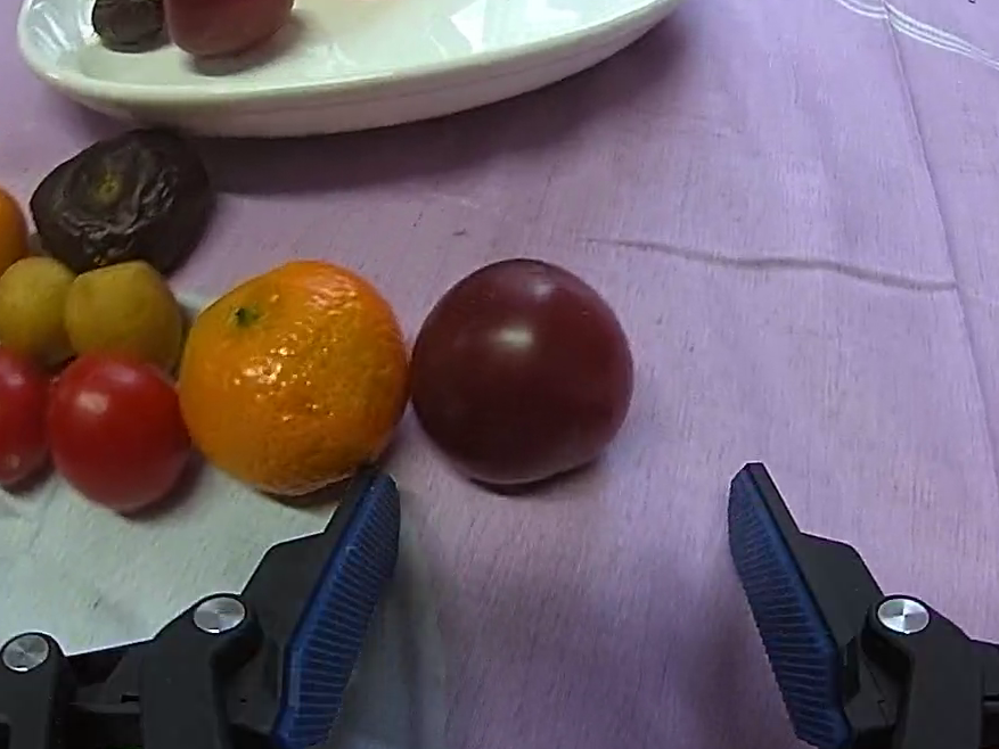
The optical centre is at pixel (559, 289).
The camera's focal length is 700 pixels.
What would the coordinates of the orange mandarin be in the camera's reference frame (x right, y down, z forward), in mm? Answer: -43, 12, 106
